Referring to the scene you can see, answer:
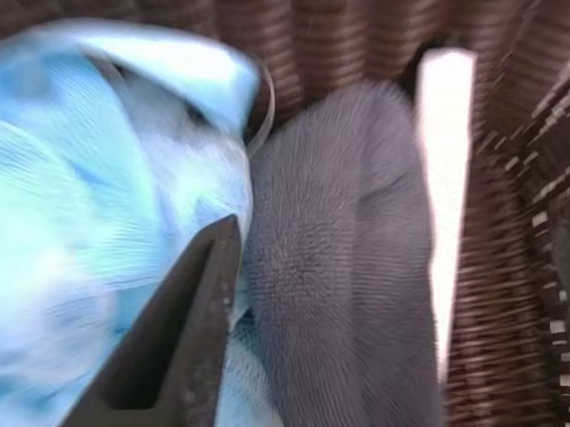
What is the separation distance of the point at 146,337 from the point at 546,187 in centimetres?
16.8

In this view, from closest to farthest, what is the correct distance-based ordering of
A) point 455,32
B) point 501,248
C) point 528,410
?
1. point 455,32
2. point 528,410
3. point 501,248

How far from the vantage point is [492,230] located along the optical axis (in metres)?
0.22

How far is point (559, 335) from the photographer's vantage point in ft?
0.67

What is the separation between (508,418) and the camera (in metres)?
0.20

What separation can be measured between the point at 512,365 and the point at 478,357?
0.01m

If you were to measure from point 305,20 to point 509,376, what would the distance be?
5.85 inches

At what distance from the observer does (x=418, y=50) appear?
182mm

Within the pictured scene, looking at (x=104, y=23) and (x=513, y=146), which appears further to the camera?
(x=513, y=146)

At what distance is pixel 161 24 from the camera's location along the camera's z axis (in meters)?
0.17

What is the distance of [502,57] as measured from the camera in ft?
0.61

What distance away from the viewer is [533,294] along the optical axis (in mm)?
213

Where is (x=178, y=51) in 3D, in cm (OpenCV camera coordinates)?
(-2.7, -4.2, 15.5)

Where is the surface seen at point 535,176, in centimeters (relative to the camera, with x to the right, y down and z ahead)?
(9.9, -1.5, 21.4)

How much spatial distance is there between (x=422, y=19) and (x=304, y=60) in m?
0.04

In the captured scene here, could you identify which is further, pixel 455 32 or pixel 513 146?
pixel 513 146

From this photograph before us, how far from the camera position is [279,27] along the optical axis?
0.17 metres

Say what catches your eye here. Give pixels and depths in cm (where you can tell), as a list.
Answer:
- blue mesh sponge (15, 245)
- white card (446, 158): 18.0 cm
